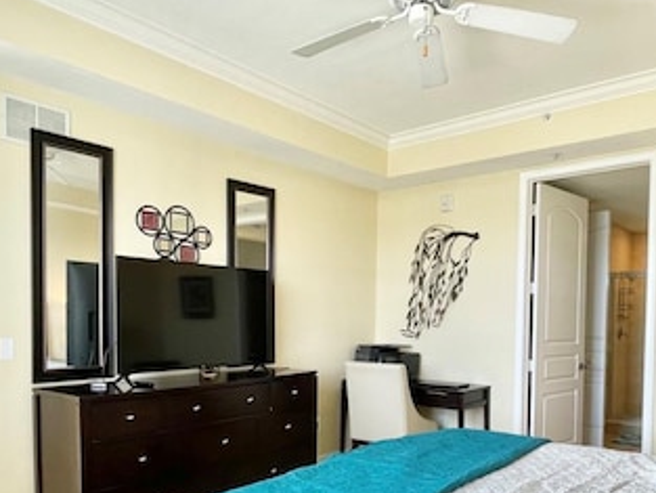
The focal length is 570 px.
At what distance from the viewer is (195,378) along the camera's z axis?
356 centimetres

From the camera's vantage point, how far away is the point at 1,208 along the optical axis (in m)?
2.96

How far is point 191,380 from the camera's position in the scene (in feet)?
11.5

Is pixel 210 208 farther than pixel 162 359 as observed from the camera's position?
Yes

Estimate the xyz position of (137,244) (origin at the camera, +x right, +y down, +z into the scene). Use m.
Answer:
(-1.11, 0.02, 3.45)

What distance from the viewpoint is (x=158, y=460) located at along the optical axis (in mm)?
2832

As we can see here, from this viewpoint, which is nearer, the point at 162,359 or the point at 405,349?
the point at 162,359

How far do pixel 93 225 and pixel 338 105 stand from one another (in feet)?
5.91

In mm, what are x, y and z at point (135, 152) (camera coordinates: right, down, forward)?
(-1112, -511, 3496)

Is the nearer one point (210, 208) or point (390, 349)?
point (210, 208)

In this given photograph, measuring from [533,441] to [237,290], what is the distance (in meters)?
2.05

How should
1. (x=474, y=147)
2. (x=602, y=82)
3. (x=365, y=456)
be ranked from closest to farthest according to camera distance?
(x=365, y=456)
(x=602, y=82)
(x=474, y=147)

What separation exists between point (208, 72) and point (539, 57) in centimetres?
185

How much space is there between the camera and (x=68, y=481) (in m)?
2.64

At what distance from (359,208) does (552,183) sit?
1580 millimetres

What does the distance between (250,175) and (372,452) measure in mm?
2479

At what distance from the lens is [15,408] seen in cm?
288

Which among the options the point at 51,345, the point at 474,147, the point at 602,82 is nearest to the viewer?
the point at 51,345

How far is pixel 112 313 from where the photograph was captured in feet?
10.6

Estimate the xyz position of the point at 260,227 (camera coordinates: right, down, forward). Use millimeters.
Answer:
(-471, -99, 4165)

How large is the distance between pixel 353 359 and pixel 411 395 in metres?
0.73

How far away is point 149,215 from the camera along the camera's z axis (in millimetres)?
3517

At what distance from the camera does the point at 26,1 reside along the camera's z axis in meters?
2.79
